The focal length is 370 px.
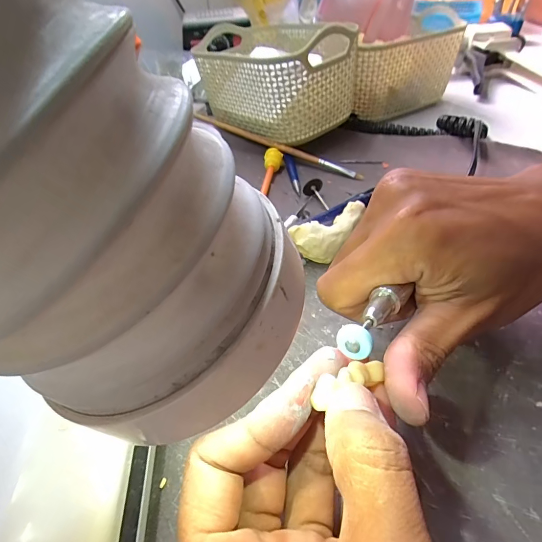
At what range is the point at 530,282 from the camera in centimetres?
15.0

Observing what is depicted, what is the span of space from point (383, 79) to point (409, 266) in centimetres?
32.2

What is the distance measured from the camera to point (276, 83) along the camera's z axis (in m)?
0.321

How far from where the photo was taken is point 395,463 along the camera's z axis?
0.295 ft

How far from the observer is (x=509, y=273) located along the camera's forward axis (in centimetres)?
14.5

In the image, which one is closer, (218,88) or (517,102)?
(218,88)

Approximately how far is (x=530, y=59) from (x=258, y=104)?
603 mm

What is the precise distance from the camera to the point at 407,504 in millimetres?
84

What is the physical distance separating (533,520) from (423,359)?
0.261ft

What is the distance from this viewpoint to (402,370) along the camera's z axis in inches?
5.00

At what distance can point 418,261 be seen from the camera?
14.2 centimetres

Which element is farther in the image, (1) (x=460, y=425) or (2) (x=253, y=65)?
(2) (x=253, y=65)

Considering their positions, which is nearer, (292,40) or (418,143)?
(418,143)

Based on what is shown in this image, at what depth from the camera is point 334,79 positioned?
34.2 cm

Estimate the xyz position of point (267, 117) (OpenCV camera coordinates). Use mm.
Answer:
(-3, -146, 352)

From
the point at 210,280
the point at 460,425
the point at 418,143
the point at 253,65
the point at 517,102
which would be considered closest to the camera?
the point at 210,280

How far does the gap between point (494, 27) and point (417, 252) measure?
0.566 m

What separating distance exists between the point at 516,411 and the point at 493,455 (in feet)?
0.090

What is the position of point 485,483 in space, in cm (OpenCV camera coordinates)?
(8.8, 8.7, 15.2)

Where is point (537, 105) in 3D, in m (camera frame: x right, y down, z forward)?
(0.338, -0.209, 0.469)

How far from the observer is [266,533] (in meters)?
0.118

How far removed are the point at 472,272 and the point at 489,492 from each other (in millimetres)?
90

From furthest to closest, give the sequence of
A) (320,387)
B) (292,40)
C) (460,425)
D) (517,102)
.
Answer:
(517,102)
(292,40)
(460,425)
(320,387)
